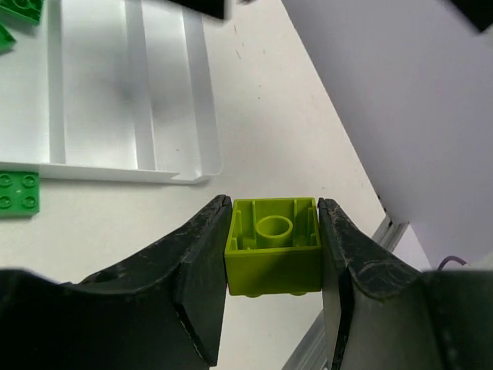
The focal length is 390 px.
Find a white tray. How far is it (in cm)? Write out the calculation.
Location: (101, 94)
Endpoints: (11, 51), (205, 51)
Apparent span = 205 - 11 = 194 px
True span: about 20.0 cm
Distance from the camera = focal length * true span / apparent span = 390 * 20.0 / 194 = 40.2 cm
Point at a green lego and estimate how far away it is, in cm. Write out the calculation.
Location: (12, 196)
Endpoints: (11, 171), (11, 216)
Apparent span = 216 - 171 = 45 px
True span: about 3.4 cm
Distance from the camera = focal length * true span / apparent span = 390 * 3.4 / 45 = 29.5 cm
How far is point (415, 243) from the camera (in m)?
0.807
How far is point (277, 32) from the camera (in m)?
0.666
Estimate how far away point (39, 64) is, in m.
0.345
